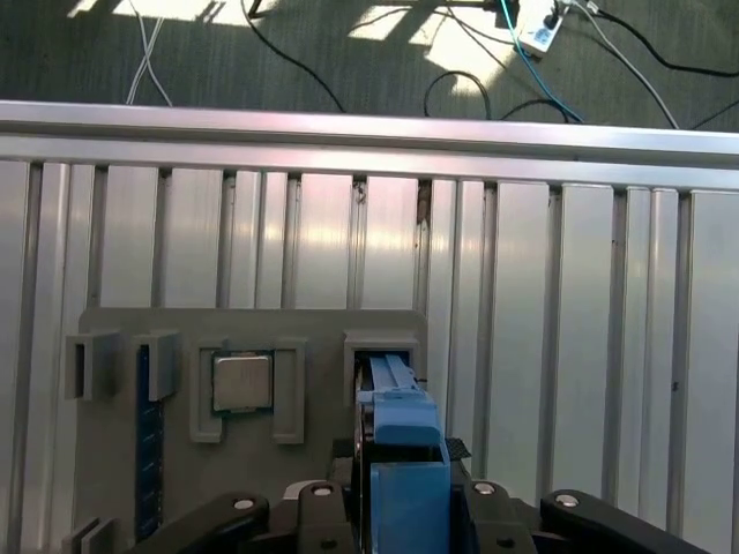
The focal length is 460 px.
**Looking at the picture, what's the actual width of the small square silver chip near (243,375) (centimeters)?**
3.3

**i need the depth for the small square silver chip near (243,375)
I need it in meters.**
0.259

